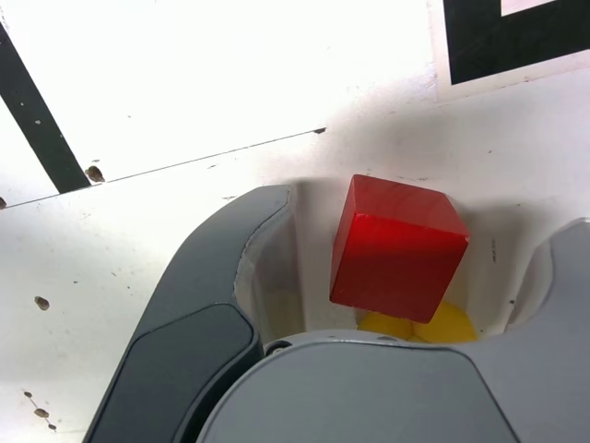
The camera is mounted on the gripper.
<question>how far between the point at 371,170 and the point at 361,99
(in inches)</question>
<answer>1.2</answer>
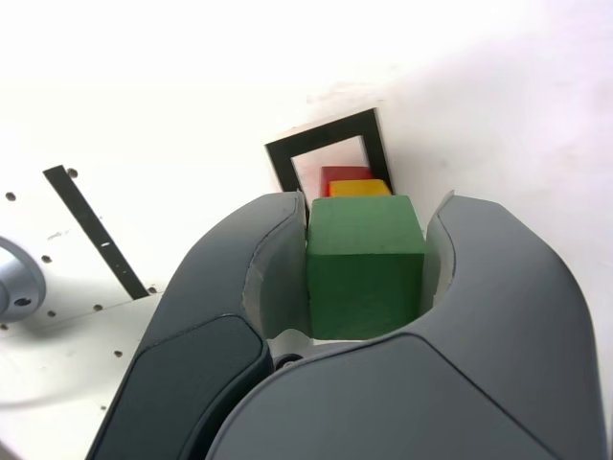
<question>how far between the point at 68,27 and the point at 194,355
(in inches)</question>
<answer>12.3</answer>
